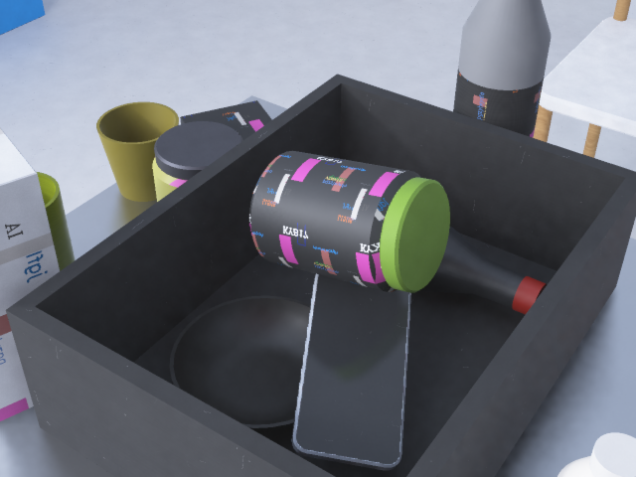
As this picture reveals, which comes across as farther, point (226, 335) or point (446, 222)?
point (226, 335)

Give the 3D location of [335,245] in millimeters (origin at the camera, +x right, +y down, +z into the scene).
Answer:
(12, 5, 631)

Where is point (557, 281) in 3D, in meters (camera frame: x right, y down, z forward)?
(0.166, 0.030, 0.620)

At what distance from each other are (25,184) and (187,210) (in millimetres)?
153

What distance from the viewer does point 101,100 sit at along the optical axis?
252.9 cm

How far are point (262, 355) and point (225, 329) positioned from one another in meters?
0.037

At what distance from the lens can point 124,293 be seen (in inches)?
26.61

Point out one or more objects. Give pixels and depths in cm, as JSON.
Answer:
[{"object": "phone", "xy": [354, 376], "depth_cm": 65.1}, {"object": "cup", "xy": [136, 155], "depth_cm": 84.8}]

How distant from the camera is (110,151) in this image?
2.805 ft

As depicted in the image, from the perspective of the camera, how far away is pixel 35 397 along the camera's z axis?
64.4 centimetres

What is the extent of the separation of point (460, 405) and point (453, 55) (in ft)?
7.691

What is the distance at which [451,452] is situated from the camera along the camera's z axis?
19.87 inches

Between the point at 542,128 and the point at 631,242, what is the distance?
0.871 metres

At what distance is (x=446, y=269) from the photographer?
745 mm

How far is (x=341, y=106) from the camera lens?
0.855m

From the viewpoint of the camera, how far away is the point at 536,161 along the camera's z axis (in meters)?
0.760

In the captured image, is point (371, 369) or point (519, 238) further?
point (519, 238)

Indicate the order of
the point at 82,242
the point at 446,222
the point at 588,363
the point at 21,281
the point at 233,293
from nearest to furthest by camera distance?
1. the point at 21,281
2. the point at 446,222
3. the point at 588,363
4. the point at 233,293
5. the point at 82,242
